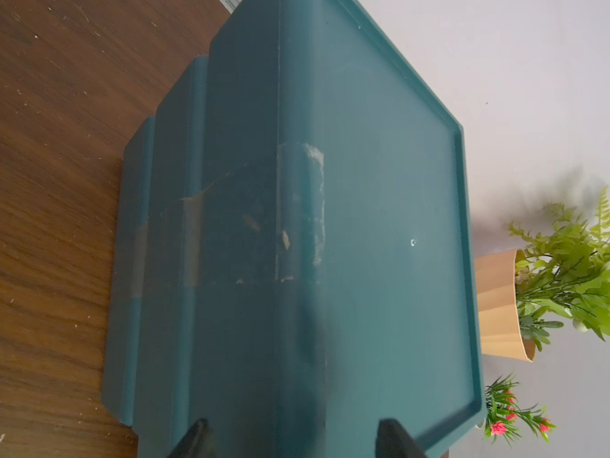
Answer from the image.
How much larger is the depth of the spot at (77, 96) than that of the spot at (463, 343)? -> 2.1 inches
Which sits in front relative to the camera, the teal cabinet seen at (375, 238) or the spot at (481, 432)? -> the teal cabinet seen at (375, 238)
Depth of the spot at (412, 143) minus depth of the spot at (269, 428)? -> 4.2 inches
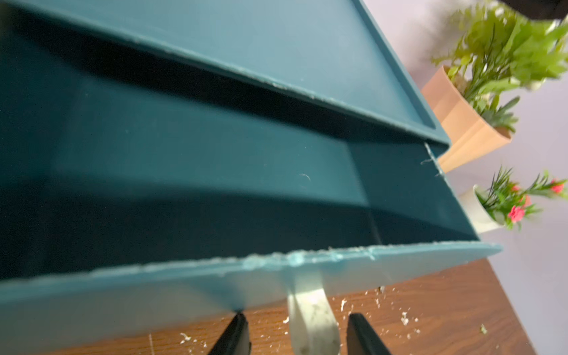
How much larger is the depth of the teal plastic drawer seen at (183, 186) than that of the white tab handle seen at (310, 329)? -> 1.9 inches
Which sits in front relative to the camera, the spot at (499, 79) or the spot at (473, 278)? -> the spot at (499, 79)
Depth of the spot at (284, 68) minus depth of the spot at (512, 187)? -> -13.3 inches
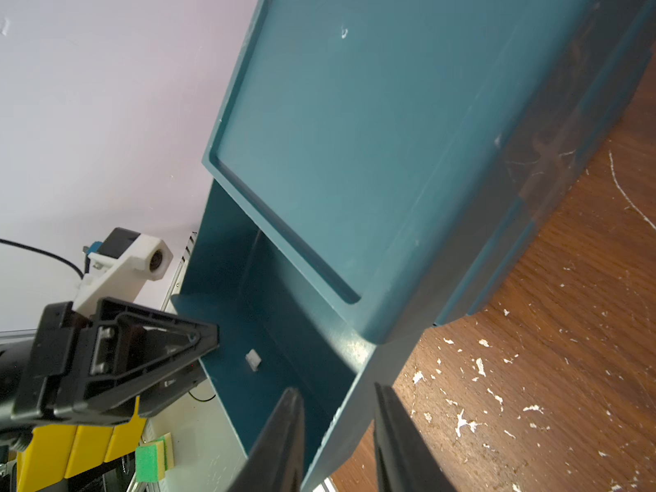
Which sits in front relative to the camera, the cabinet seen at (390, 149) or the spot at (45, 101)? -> the cabinet seen at (390, 149)
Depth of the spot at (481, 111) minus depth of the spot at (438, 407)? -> -8.0 inches
